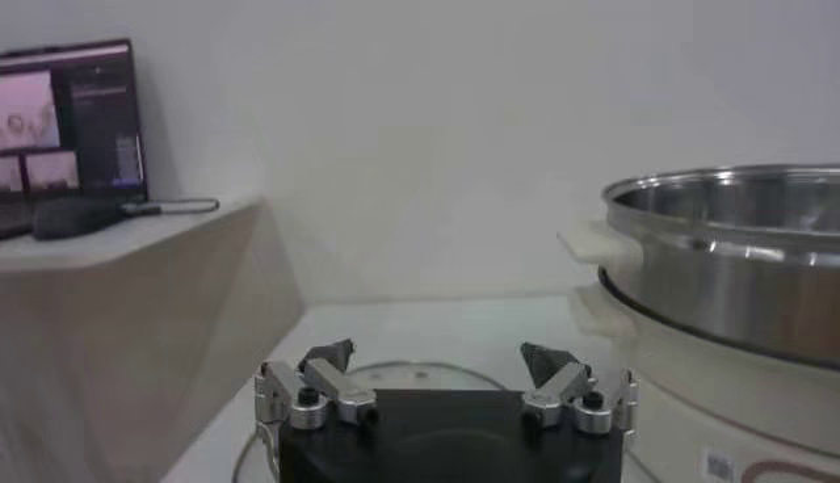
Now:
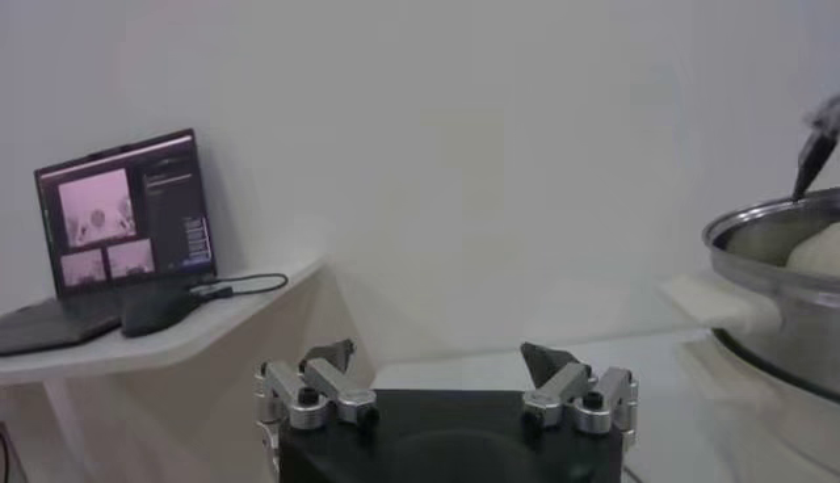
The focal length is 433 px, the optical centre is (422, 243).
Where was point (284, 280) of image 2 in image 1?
[216, 204]
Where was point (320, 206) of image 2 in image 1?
[263, 139]
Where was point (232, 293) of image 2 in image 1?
[161, 211]
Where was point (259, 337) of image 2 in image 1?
[189, 266]
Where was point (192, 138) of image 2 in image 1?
[129, 49]
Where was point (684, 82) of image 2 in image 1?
[621, 60]
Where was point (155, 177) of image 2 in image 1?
[84, 87]
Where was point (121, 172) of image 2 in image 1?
[45, 76]
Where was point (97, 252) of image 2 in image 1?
[14, 160]
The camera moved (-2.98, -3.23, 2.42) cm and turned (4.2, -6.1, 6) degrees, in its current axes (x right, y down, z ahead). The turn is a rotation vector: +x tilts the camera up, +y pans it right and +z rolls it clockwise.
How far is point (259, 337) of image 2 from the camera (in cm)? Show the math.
Match in image 1: (189, 266)
Lens distortion: small
With the camera's turn undone = (189, 266) rotated by (-4.2, 6.1, -6) degrees = (249, 317)
Shift in y = 317 - 337 = -20 px
Pixels from centre = 317 - 243 = 74 px
Depth = (focal length · move down - pixels from centre · move ahead) / shift = (433 · (-3.23) - 74 · 2.42) / (-20) = (-1398.59 - 179.08) / (-20) = -1577.67 / (-20) = 78.9 cm
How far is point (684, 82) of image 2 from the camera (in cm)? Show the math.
Match in image 1: (621, 60)
Lens distortion: small
With the camera's turn undone = (621, 60) rotated by (-4.2, 6.1, -6) degrees = (653, 65)
Shift in x = 653 - 684 = -31 px
Pixels from centre = 653 - 422 = 231 px
Depth = (focal length · move right - pixels from centre · move ahead) / shift = (433 · (-2.98) - 231 · 2.42) / (-31) = (-1290.34 - 559.02) / (-31) = -1849.36 / (-31) = 59.7 cm
